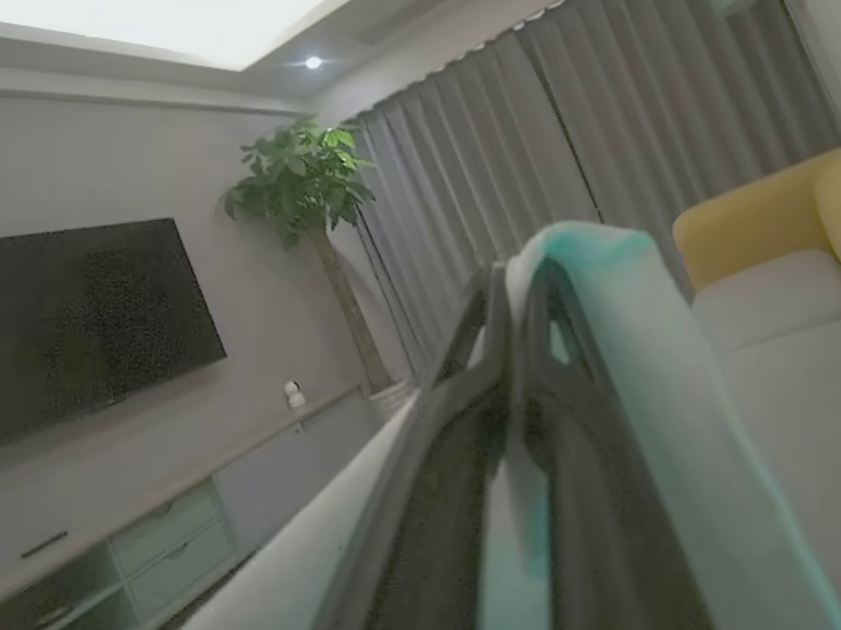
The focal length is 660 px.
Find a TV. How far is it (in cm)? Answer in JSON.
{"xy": [40, 330], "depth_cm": 243.7}
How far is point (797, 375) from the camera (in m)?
1.331
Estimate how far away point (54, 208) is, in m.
2.741
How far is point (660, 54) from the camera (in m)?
3.862
